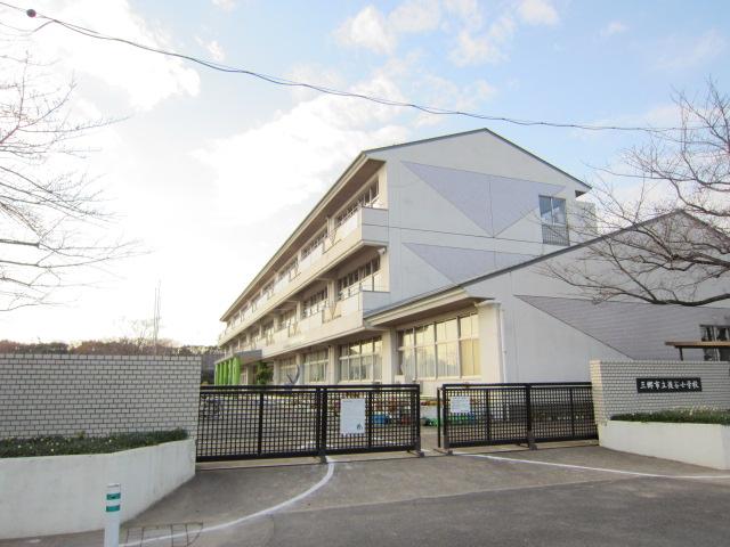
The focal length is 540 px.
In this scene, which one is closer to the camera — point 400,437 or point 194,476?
point 194,476

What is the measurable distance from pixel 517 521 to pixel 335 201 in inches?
784

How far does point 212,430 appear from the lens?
29.0ft

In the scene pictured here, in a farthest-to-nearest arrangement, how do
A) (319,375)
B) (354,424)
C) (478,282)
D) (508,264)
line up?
(319,375) → (508,264) → (478,282) → (354,424)

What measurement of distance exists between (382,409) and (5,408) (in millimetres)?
5986

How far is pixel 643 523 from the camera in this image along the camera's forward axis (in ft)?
19.1

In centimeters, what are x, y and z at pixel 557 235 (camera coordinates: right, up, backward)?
(818, 163, -2278)

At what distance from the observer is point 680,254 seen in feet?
43.3

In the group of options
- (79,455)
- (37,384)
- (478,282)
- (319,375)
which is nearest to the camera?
(79,455)

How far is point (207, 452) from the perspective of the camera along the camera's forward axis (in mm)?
8734

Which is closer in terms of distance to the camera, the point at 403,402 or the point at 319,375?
the point at 403,402

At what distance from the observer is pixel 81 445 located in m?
6.60

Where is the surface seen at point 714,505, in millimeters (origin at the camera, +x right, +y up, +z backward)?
(4308, -2860, -6598)

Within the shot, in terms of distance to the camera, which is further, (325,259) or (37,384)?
(325,259)

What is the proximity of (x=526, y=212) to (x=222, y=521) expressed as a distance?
61.6ft

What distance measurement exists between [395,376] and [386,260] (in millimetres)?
4276

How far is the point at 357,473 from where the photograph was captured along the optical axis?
339 inches

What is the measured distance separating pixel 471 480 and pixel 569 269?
928cm

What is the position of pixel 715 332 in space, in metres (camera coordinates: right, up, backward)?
(12.03, -2.01, -18.36)

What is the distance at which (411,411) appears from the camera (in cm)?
1030

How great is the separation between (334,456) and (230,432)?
2094 millimetres

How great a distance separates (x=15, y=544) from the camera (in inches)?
214

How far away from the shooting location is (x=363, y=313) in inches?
755
